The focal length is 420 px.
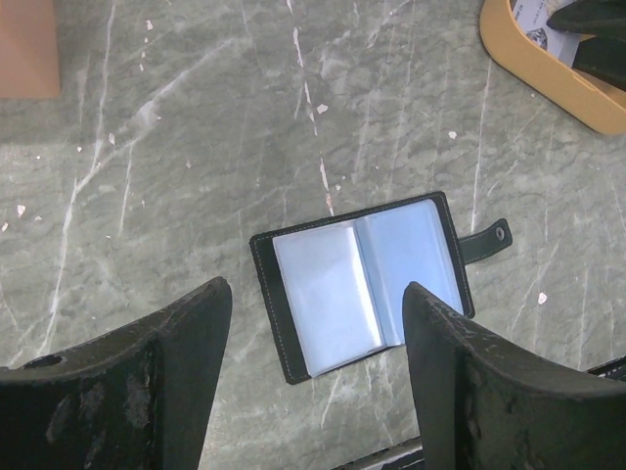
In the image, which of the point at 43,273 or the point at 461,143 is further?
the point at 461,143

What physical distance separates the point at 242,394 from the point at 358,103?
226mm

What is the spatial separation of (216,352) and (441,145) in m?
0.27

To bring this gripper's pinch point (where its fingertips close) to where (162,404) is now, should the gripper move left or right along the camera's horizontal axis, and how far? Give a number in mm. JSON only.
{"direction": "left", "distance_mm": 33}

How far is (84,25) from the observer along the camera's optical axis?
0.912 ft

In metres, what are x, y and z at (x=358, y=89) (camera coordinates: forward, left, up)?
(0.325, -0.035, 0.112)

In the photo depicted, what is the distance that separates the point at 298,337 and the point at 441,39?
0.882 ft

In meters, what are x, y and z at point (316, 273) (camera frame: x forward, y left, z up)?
(0.293, -0.003, -0.027)

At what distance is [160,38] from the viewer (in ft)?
0.95

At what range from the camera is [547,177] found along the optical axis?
0.37 metres

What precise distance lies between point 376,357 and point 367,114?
184 mm

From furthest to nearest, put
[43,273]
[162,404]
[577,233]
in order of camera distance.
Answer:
[577,233] → [43,273] → [162,404]

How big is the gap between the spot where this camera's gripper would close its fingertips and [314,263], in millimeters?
145

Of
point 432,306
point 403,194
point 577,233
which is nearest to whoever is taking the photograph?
point 432,306

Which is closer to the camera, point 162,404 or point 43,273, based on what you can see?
point 162,404

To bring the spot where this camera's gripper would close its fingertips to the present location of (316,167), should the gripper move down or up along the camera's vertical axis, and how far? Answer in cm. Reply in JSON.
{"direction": "up", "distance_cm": 6.7}

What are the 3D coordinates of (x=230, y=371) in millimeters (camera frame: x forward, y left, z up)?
(281, 54, -90)

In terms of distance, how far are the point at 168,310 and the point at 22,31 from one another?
0.603 feet

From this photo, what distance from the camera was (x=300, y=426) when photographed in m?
0.29

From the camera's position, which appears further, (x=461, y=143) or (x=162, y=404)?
(x=461, y=143)

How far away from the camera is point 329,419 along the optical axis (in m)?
0.29

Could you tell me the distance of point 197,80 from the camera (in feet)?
0.96

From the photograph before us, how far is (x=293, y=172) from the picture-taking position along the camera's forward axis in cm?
30.5

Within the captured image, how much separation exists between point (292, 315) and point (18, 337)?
162mm

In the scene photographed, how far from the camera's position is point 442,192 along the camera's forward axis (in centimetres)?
33.2

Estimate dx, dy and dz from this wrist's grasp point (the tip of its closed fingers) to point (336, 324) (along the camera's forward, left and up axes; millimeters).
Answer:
(144, -16, -44)

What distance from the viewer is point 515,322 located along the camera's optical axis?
34.3 cm
